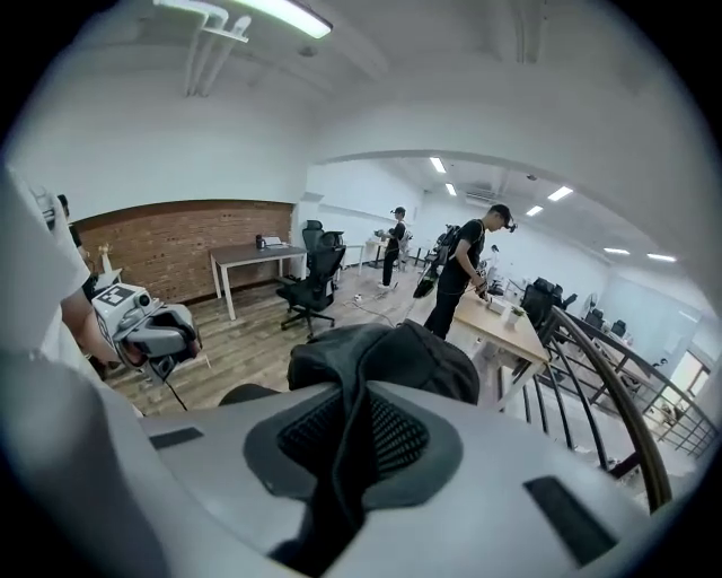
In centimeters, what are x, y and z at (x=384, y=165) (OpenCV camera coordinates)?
(60.8, -329.8, 370.6)

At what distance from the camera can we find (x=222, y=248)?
6.624 feet

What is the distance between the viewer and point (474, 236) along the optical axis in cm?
126.3

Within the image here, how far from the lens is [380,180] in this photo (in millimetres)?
3860

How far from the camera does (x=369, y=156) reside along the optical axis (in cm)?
182.5

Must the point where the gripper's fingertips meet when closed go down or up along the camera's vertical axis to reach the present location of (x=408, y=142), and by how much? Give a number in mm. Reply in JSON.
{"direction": "up", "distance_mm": 1681}

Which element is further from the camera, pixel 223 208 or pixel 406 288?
pixel 406 288

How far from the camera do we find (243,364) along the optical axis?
1406 millimetres

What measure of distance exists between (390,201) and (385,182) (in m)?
0.630

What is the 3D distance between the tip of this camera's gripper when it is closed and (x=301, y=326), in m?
2.113

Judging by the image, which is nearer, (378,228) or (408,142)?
(408,142)

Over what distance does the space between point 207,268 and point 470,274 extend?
328.6 cm

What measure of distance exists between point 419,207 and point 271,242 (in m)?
5.680

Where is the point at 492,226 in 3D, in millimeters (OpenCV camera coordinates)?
(1206, -628, 1268)

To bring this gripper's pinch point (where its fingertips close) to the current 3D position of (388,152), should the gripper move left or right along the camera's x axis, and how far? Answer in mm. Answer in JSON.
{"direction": "right", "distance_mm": 339}

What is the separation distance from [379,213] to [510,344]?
437.8 centimetres

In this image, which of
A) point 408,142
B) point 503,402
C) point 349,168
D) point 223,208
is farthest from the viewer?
point 349,168

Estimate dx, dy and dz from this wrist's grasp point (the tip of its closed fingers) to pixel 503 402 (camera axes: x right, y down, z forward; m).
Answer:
(1.245, 0.873, 0.959)

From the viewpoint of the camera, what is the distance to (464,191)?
4732 millimetres

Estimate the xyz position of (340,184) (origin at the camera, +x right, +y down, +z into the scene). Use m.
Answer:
(-0.406, -2.242, 3.095)

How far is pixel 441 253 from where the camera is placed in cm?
149.3

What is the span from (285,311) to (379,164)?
3.980m

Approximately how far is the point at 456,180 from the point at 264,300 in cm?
617.7

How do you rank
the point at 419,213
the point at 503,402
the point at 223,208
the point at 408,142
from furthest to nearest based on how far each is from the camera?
the point at 419,213
the point at 223,208
the point at 408,142
the point at 503,402

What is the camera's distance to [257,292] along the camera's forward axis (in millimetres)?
2573

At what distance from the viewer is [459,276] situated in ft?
4.625

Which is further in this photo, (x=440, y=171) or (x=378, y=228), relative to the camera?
(x=378, y=228)
